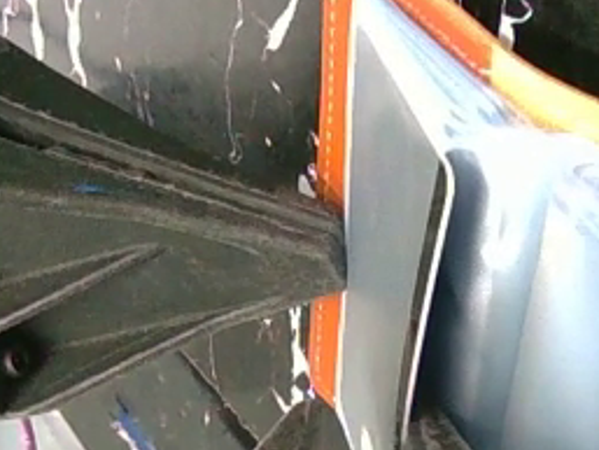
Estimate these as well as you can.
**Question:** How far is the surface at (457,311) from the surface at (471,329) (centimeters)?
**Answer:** 0.4

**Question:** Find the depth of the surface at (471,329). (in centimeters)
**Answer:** 11.9

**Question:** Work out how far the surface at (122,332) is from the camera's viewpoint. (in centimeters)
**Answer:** 19.2

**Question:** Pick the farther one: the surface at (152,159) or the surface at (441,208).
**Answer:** surface at (152,159)

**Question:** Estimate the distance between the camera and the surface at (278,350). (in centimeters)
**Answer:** 23.4

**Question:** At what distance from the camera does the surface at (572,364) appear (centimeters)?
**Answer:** 10.5

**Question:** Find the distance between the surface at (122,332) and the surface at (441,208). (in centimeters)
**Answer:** 9.7

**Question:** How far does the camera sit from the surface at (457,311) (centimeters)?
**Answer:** 12.2

